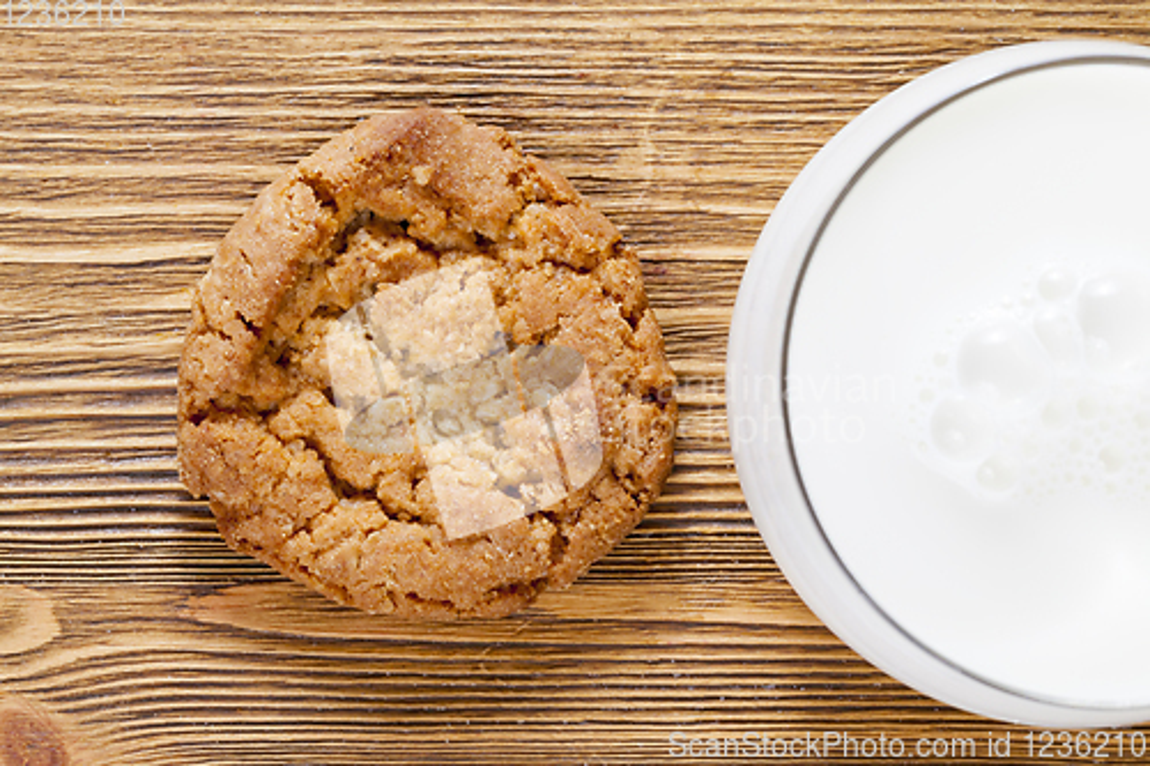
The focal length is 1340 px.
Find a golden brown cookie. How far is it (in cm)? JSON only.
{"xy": [401, 316], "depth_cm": 16.7}
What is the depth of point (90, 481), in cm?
18.2
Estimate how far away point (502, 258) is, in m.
0.17
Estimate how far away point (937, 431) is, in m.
0.13
